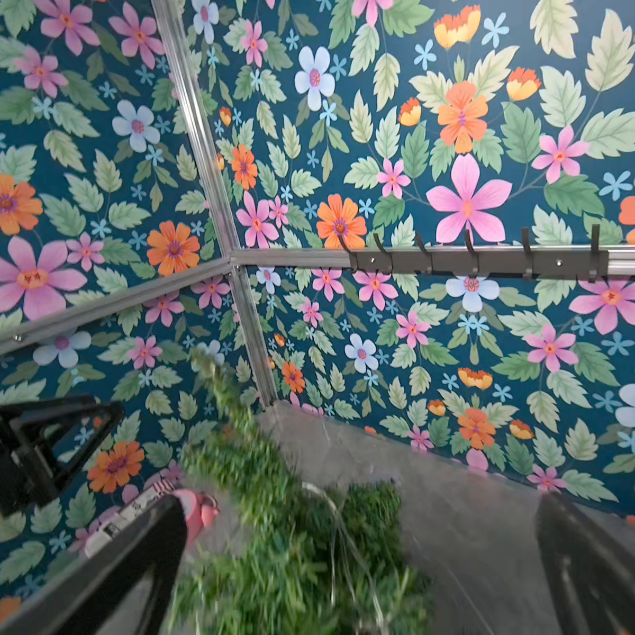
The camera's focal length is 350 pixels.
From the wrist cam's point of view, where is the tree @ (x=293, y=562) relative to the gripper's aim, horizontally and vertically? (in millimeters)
left 36 mm, down 133 mm
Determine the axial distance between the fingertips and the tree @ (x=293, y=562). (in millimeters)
about 64 mm
